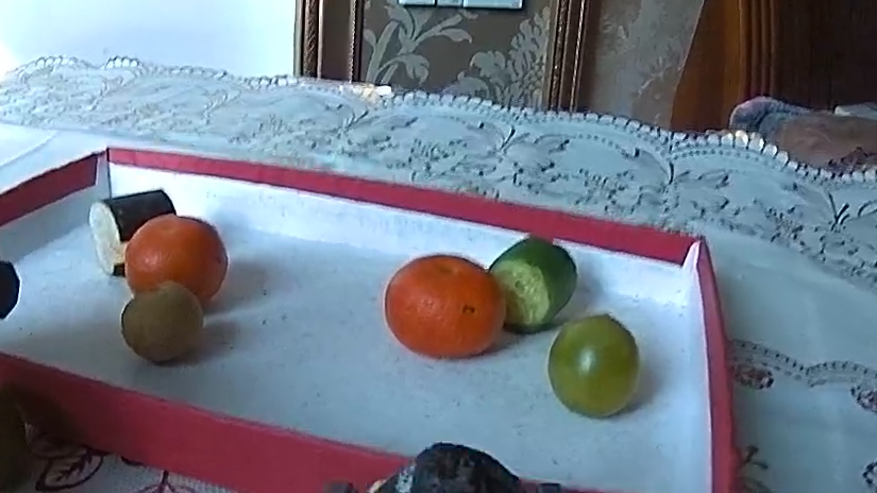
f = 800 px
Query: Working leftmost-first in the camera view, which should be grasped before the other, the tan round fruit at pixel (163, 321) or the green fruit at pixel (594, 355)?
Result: the tan round fruit
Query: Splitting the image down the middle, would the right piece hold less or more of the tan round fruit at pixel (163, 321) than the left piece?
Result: less
